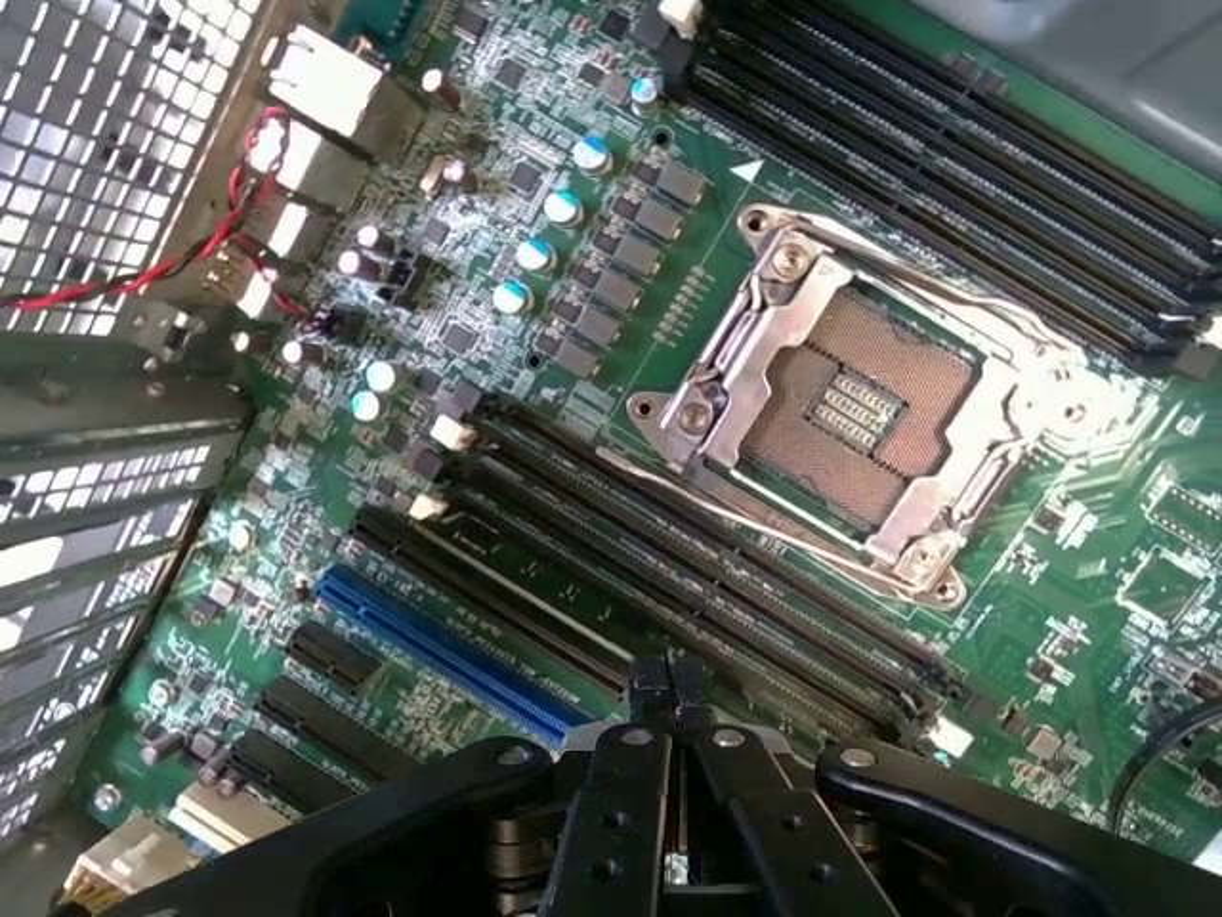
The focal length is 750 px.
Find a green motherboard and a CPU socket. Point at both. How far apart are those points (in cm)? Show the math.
Green motherboard: pixel (1093, 564), depth ≈ 19.2 cm
CPU socket: pixel (863, 400), depth ≈ 19.4 cm
Difference in the image plane ≈ 7.3 cm
Depth difference = 19.4 - 19.2 = 0.2 cm
Straight-line distance = √(difference in the image plane² + depth difference²) = √(7.3² + 0.2²) = 7.3 cm
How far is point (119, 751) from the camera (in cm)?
23.4
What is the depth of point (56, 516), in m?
0.16
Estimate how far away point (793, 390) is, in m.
0.19
